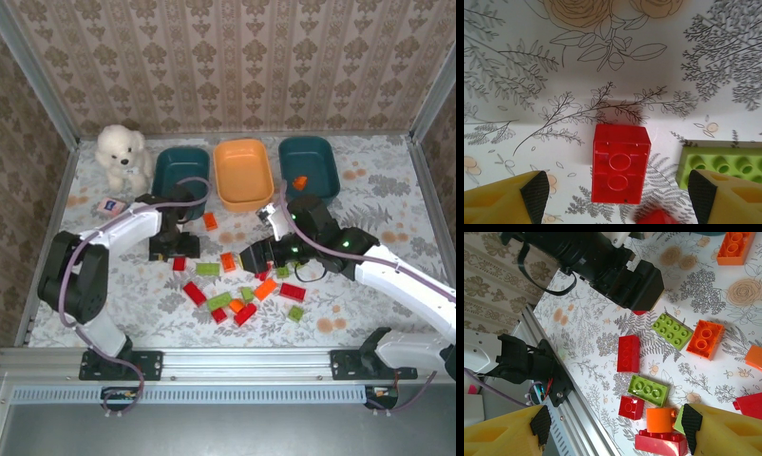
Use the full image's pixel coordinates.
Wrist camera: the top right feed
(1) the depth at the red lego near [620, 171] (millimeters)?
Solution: 108 mm.
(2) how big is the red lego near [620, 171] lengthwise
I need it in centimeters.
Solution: 5.0 cm.
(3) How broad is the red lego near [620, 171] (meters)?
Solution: 0.032 m.
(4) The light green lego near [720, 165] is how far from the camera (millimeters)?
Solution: 117 mm.
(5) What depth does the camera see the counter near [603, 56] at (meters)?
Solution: 0.103 m.
